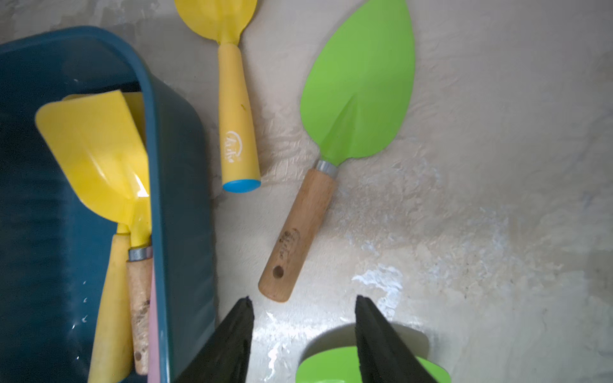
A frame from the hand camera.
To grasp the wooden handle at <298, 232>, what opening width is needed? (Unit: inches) ~0.8 inches
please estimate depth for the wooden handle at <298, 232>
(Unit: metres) ~0.137 metres
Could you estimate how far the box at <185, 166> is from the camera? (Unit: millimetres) ~140 millimetres
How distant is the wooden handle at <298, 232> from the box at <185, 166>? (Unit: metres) ~0.084 metres
